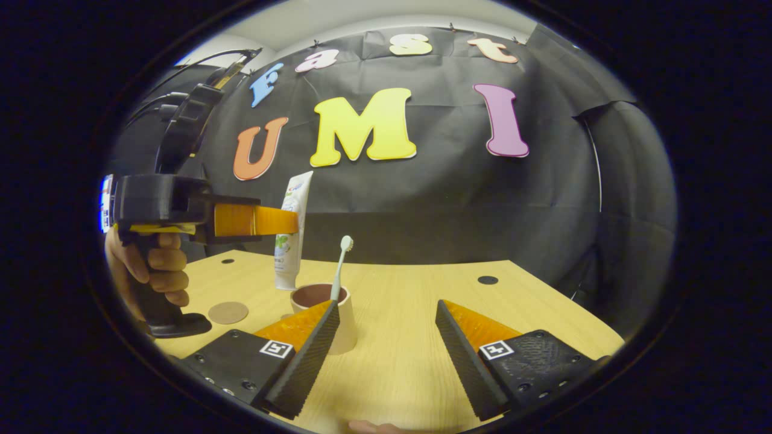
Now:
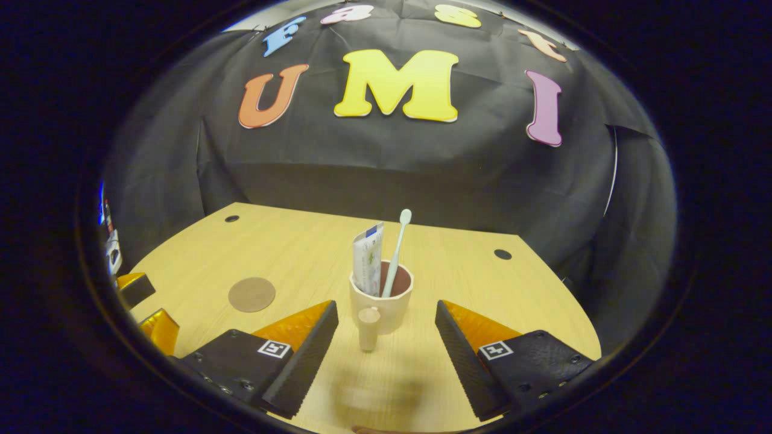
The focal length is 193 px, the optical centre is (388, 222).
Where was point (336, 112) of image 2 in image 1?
[312, 163]
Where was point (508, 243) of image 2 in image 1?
[495, 268]
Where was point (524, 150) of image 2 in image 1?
[490, 169]
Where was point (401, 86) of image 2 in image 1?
[363, 131]
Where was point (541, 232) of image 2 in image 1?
[535, 250]
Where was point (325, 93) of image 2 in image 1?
[303, 144]
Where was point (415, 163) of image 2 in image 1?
[384, 203]
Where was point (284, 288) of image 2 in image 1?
[256, 310]
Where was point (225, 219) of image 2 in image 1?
[222, 261]
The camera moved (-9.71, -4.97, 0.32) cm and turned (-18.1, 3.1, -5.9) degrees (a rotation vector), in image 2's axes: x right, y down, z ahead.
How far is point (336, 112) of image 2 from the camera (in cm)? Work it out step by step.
In image 1: (312, 163)
Lens distortion: too large to triangulate
Depth by eye ≈ 46.2 cm
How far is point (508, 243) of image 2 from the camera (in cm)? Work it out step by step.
In image 1: (495, 268)
Lens distortion: too large to triangulate
Depth by eye ≈ 48.6 cm
